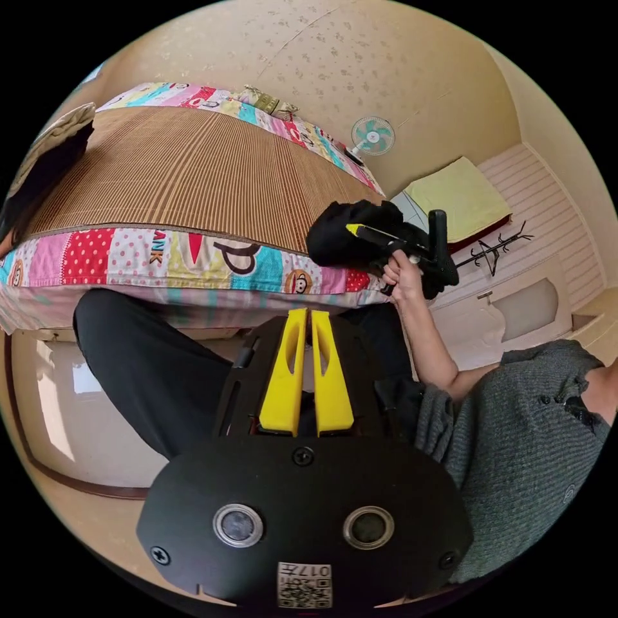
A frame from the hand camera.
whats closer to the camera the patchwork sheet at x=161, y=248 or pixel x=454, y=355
The patchwork sheet at x=161, y=248.
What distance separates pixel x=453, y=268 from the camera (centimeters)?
72.6 centimeters.
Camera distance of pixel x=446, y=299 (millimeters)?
2005 millimeters.
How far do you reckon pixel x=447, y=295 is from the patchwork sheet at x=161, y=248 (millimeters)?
2691 millimeters.
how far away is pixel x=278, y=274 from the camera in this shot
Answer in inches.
15.4 inches.
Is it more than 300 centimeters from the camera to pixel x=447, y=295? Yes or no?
No.
